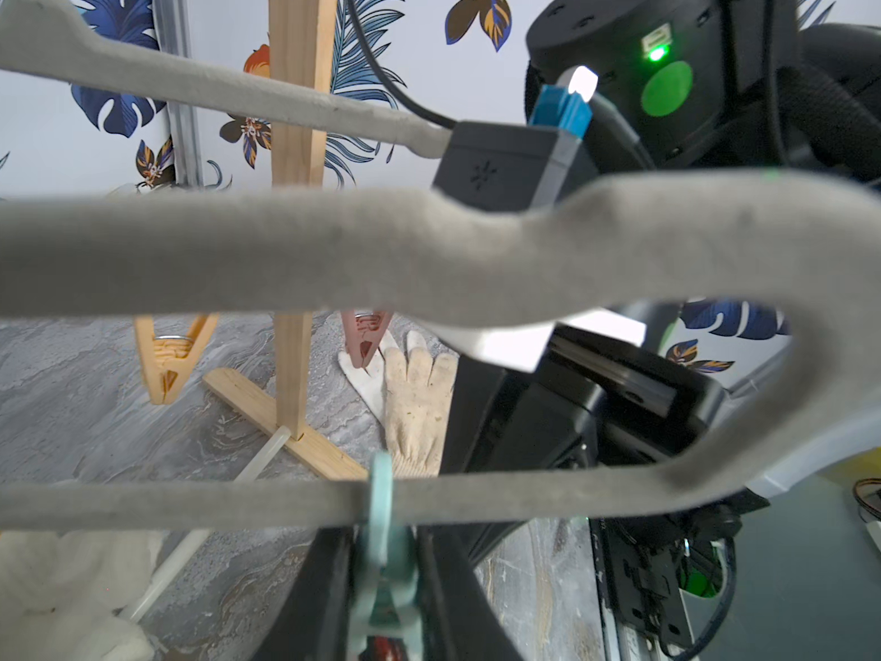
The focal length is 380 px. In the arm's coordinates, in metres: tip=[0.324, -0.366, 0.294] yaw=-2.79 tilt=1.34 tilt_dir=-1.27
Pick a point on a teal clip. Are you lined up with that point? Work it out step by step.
Teal clip: at (383, 613)
Spot straight below the gripper: (389, 518)
Gap right in the picture ≈ 0.000 m
Gap up in the picture ≈ -0.018 m
Picture right, in the arm's axes = (cos(yaw), sin(yaw)) = (cos(-2.79), sin(-2.79)) = (-0.939, -0.344)
Picture up, in the arm's axes = (-sin(yaw), cos(yaw)) = (0.344, -0.939)
Move = gap right × picture right + gap up × picture up = 0.000 × (-0.939, -0.344) + (-0.018) × (0.344, -0.939) = (-0.006, 0.017) m
New position = tip + move = (0.324, -0.366) + (-0.006, 0.017) = (0.318, -0.349) m
Length of the move = √((-0.006)² + 0.017²) = 0.018 m
Lined up (within 0.02 m)? 0.018 < 0.02, so yes
